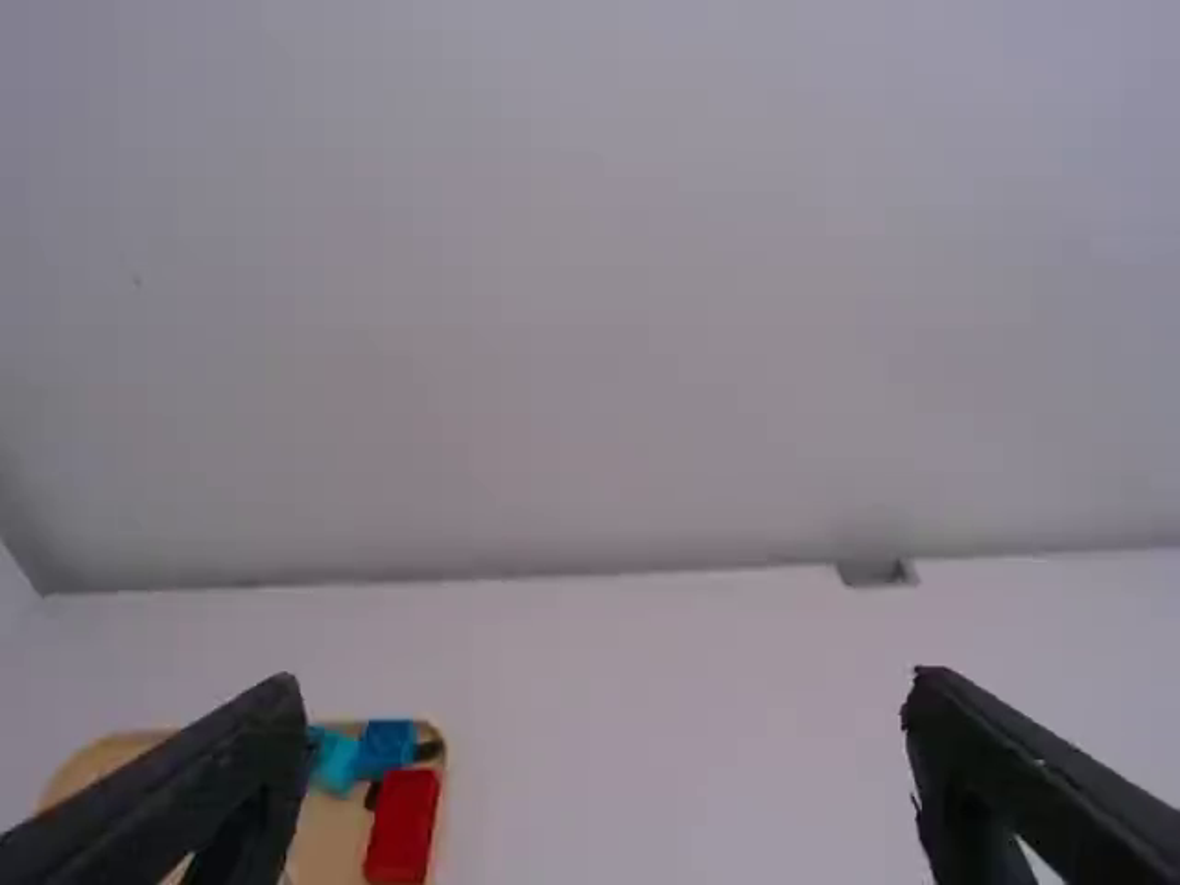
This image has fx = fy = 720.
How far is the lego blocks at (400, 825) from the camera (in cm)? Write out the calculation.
Actual size: about 3.6 cm
Opposite edges: (374, 822), (432, 830)
Size in pixels = sqrt((432 - 374)^2 + (830 - 822)^2) = 59 px
Distance from the camera = focal length * actual size / size in pixels = 720 * 3.6 / 59 = 43.9 cm
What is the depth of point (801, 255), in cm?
52.0
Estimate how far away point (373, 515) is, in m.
0.633
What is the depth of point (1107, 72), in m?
0.463
